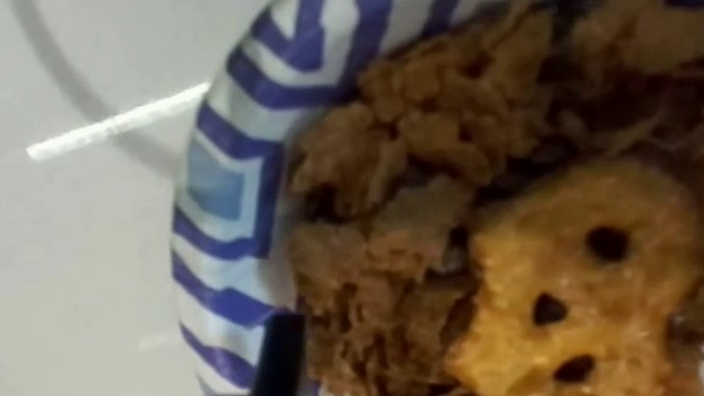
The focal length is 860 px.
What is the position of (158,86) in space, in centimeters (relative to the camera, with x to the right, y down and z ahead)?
(-4.2, -2.4, 19.0)

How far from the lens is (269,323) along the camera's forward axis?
15.2 cm

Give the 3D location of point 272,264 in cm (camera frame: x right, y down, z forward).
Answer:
(-1.6, 1.3, 16.8)

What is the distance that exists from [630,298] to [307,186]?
0.208 ft

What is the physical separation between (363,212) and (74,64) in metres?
0.08

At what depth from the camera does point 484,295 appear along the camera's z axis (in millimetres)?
161

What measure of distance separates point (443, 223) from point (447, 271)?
1.6 cm

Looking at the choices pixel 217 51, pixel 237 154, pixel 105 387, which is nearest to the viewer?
pixel 237 154

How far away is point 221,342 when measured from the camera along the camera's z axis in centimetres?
16.5

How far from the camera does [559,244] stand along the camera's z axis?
0.512 feet

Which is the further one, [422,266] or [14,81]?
[14,81]

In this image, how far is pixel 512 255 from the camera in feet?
0.52

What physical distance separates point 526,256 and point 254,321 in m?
0.05

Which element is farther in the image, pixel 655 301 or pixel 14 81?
pixel 14 81

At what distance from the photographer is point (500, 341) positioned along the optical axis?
0.535ft

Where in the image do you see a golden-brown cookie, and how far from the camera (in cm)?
(623, 309), 16.0 cm

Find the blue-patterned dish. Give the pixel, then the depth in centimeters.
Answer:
[234,179], 15.0 centimeters

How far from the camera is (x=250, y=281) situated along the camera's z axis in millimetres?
166

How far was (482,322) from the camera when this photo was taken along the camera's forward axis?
6.40 inches
